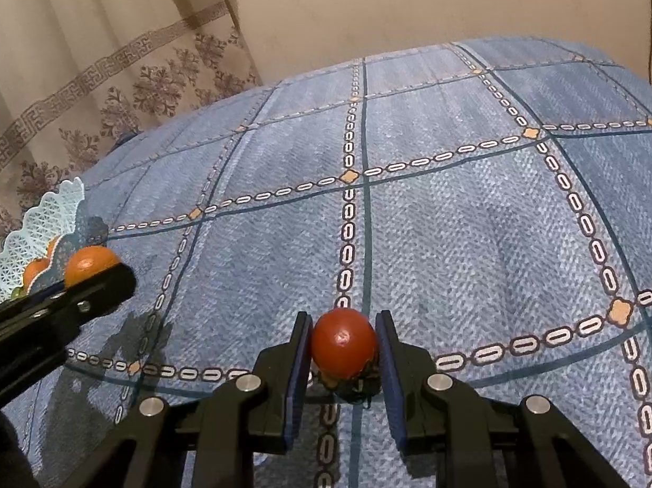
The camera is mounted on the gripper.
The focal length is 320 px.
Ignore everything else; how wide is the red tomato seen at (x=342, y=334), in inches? 0.9
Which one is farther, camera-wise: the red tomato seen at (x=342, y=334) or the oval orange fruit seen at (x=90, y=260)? oval orange fruit
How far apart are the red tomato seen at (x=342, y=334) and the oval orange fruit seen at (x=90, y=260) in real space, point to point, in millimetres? 135
